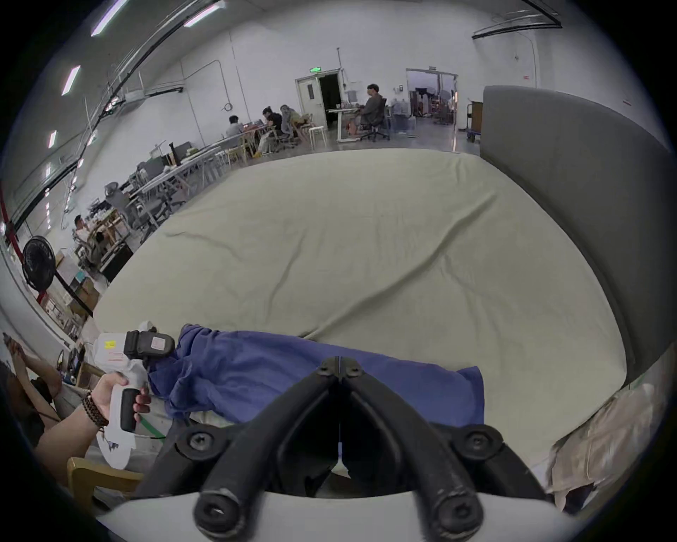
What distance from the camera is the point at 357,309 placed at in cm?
34.0

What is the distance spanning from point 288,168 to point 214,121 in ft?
26.405

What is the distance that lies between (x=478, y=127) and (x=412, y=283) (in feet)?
18.394

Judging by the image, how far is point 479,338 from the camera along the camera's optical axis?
263mm

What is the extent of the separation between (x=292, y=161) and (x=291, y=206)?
732 mm

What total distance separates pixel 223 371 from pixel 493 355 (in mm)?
382

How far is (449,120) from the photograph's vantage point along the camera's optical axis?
4779 millimetres

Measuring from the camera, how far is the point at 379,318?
0.323 m

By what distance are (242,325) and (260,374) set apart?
0.624 ft

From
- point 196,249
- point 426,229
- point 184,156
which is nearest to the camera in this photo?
point 426,229

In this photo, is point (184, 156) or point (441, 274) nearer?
point (441, 274)

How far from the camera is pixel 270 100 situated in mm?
4921

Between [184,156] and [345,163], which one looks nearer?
[345,163]

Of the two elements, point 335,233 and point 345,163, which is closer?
point 335,233

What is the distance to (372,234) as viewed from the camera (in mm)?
486

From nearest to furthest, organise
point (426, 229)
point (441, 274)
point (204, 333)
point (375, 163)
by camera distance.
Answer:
1. point (204, 333)
2. point (441, 274)
3. point (426, 229)
4. point (375, 163)

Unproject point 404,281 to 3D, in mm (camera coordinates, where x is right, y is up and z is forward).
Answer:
(126, -20, 368)

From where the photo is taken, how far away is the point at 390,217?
0.532 meters

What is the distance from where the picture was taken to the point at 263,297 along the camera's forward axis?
1.275ft

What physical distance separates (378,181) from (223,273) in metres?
0.633

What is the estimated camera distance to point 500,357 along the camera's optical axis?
0.231 meters

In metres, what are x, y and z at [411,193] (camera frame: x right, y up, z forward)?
(0.248, 0.263, 0.622)

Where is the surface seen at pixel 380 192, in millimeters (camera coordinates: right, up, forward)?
(147, 273, 650)
